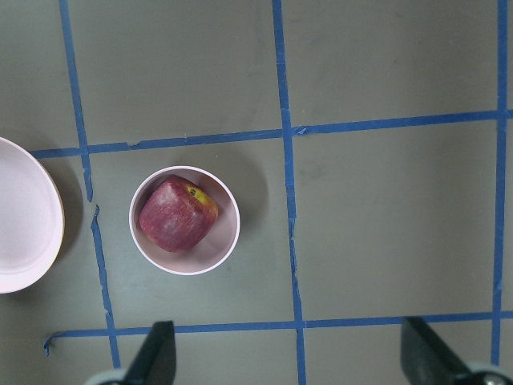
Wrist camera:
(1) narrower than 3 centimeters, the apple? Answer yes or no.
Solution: No
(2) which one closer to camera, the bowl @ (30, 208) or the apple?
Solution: The apple
